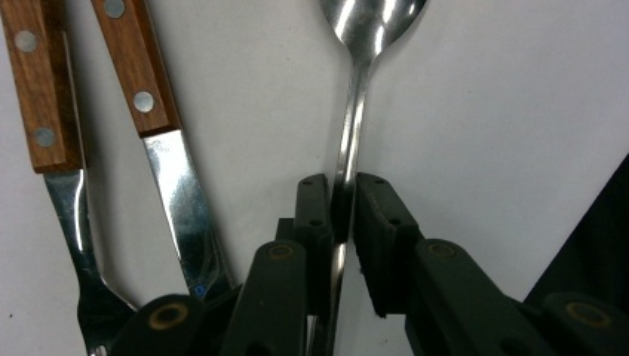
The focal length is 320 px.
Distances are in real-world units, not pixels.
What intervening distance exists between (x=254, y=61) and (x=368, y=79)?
0.120 ft

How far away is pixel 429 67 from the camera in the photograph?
0.102 metres

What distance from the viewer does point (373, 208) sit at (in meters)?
0.078

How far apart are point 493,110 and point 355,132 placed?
0.045 m

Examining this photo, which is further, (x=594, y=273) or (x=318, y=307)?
(x=594, y=273)

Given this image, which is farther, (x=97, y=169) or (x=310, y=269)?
(x=97, y=169)

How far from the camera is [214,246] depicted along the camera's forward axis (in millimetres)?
107

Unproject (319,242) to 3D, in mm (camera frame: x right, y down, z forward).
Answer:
(1, 14, 70)

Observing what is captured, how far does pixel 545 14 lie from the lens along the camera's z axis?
0.325ft

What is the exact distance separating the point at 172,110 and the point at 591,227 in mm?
144

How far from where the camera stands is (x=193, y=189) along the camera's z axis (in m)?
0.104

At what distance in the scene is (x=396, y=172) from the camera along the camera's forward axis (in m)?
0.107

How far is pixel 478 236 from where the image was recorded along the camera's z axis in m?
0.110

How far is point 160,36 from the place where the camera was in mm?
101

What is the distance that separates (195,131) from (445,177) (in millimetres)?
84

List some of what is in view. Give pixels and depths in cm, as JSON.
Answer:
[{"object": "bowl", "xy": [371, 18], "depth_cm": 9.2}, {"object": "wooden-handled knife", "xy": [159, 134], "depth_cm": 10.0}]

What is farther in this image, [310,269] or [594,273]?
[594,273]

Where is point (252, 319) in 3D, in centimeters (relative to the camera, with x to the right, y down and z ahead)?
(-1.0, 2.2, 5.0)
